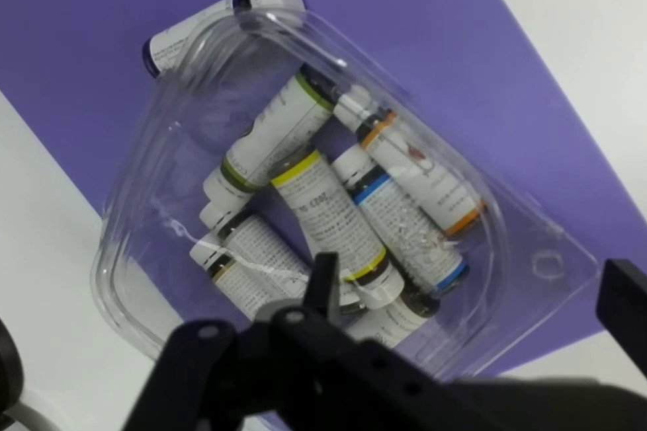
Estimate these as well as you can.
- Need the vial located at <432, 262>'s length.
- about 7.9cm
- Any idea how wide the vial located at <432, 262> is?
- about 2.2cm
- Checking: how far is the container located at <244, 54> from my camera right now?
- about 21.7cm
